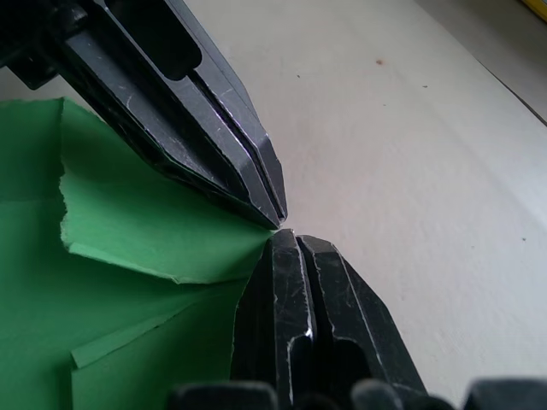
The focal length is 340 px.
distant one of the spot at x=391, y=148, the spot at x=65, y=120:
The spot at x=391, y=148.
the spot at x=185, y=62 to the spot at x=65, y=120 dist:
2.0 in.
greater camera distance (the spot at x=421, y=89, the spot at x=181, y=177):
The spot at x=421, y=89.
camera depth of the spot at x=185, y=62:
3.2 in.
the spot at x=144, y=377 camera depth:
3.1 in.
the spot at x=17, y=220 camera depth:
3.5 in.
